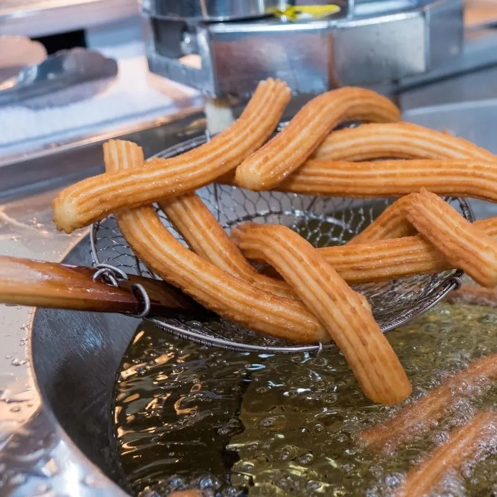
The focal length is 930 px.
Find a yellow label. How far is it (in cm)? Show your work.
Location: (307, 12)
Opposite edges: (271, 13), (340, 9)
Span in the image = sqrt((340 - 271)^2 + (13 - 9)^2) = 69 px
Actual span: about 5.7 cm
Distance from the camera = focal length * actual span / span in the image = 930 * 5.7 / 69 = 76.8 cm
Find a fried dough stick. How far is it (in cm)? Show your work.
Location: (175, 169)
Opposite edges: (56, 223), (289, 100)
Span in the image = sqrt((289 - 56)^2 + (223 - 100)^2) = 263 px
Actual span: about 16.6 cm
Distance from the camera = focal length * actual span / span in the image = 930 * 16.6 / 263 = 58.7 cm
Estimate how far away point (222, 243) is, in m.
0.598
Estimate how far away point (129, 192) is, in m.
0.570
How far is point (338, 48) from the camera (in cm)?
72.3
